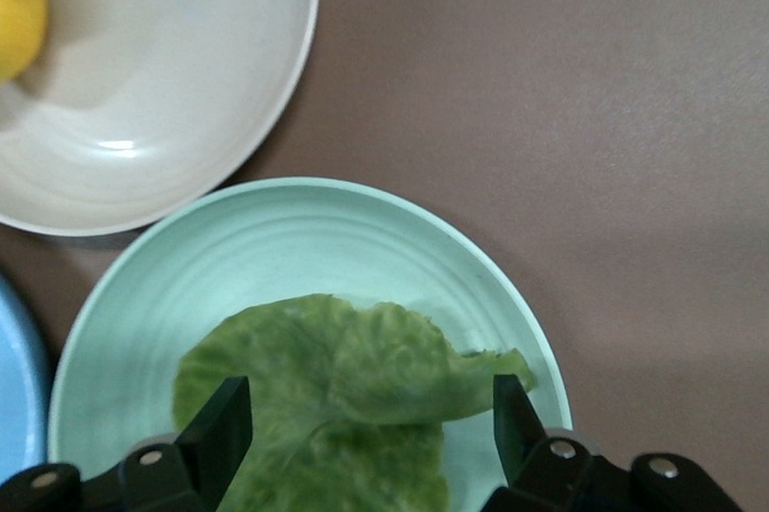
Query: If the two objects switched spots, which would shift right in the camera's view, the lemon at (22, 9) or the green lettuce leaf at (355, 388)?
Result: The lemon
Query: If this photo were flipped top to bottom, which half would the lemon at (22, 9) appear in, right or left?
Result: Left
